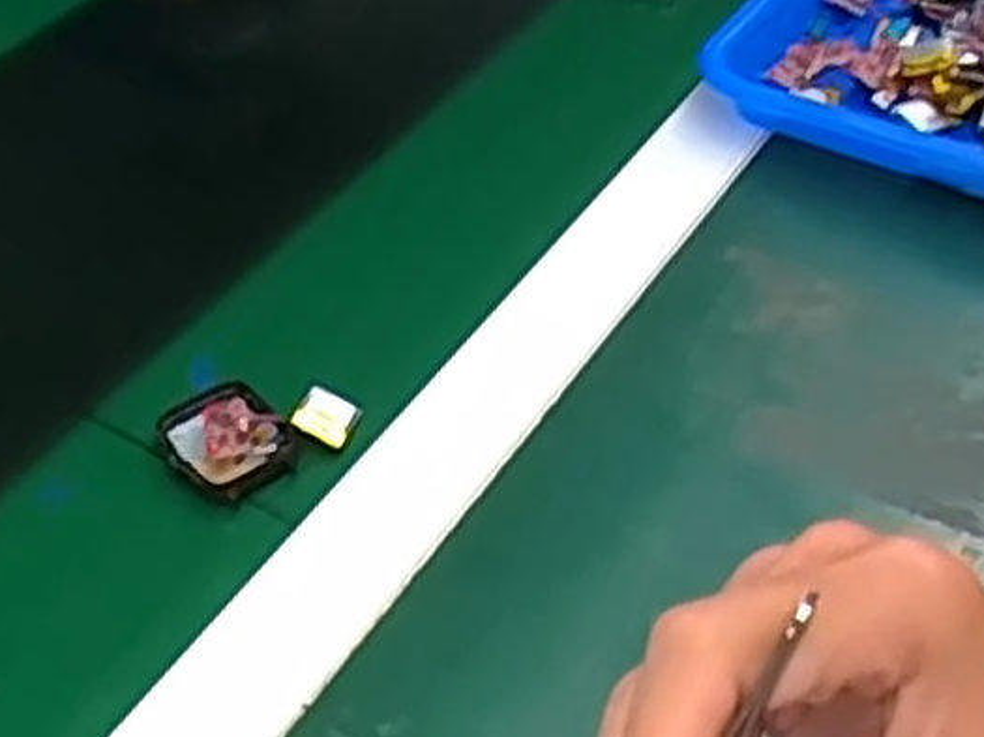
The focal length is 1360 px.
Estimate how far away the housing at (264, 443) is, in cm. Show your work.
Endpoints: (176, 472), (339, 394)
Real span ≈ 6.2 cm
Apparent span = √((339 - 176)² + (472 - 394)²) = 181 px
Depth = focal length × real span / apparent span = 1360 × 6.2 / 181 = 46.6 cm
